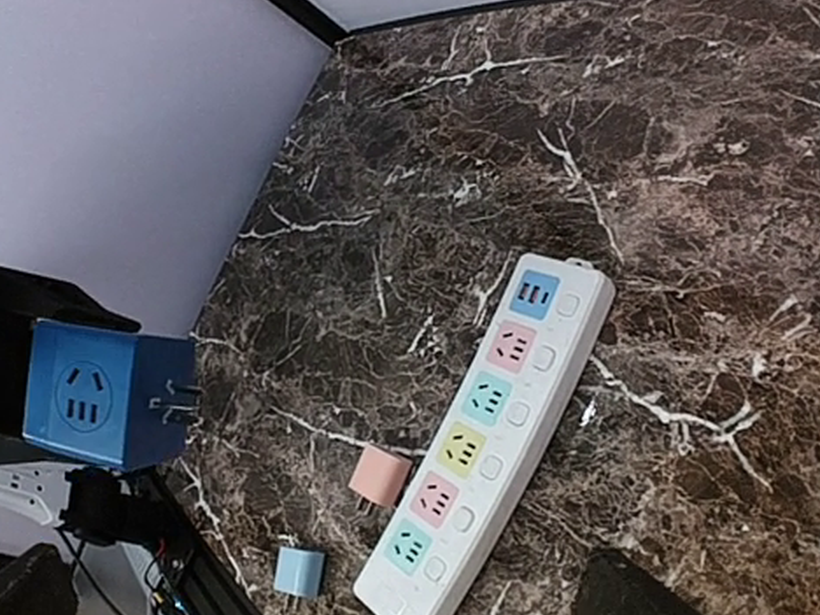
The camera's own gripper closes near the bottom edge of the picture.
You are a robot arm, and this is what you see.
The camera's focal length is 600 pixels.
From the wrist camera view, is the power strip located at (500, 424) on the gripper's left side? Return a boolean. False
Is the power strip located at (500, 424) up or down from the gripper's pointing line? Down
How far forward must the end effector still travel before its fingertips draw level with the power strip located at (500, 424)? About 259 mm
